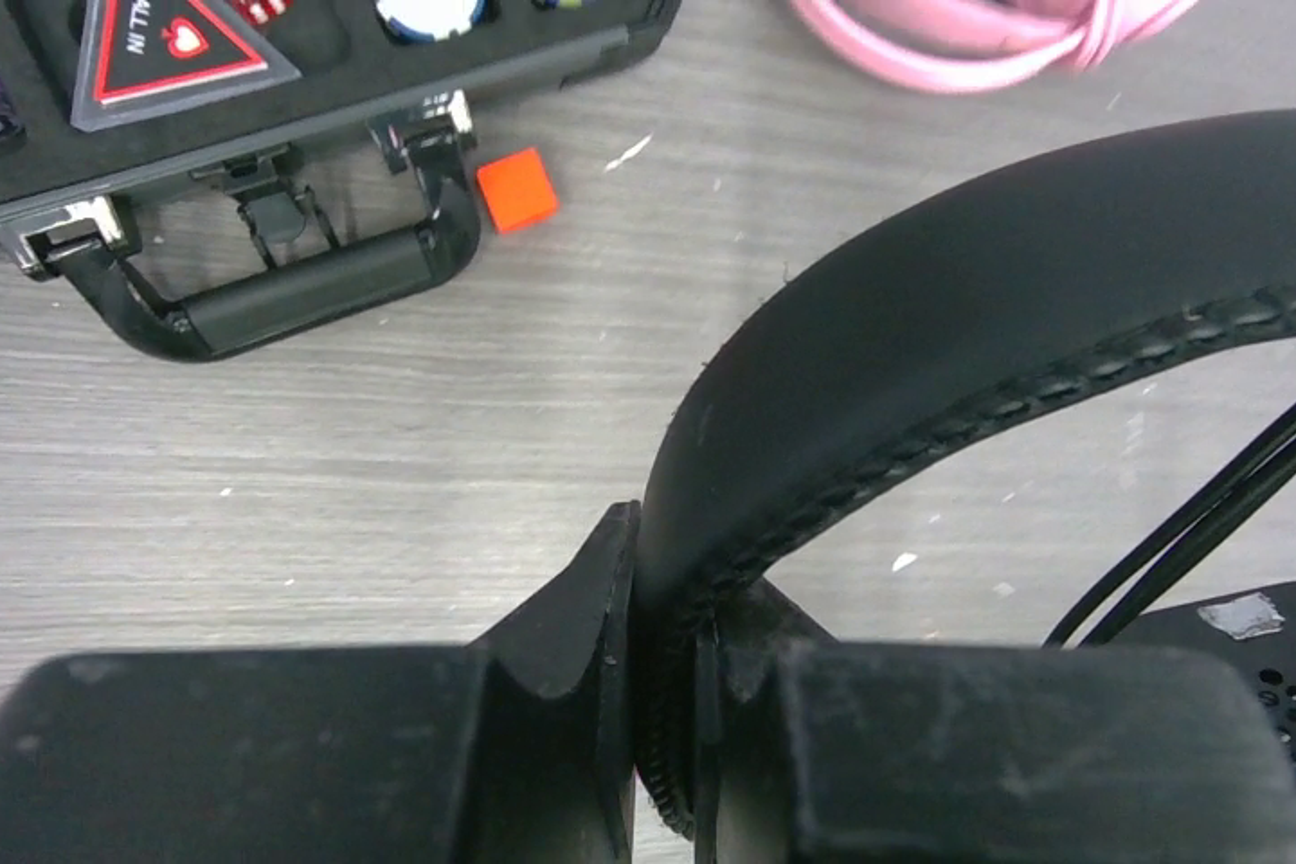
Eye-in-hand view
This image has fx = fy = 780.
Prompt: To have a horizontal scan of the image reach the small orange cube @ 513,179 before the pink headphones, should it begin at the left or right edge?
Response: left

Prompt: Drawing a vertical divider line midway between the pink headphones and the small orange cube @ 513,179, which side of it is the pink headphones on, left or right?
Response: right

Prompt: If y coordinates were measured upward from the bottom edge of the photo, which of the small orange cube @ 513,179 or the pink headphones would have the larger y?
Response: the pink headphones

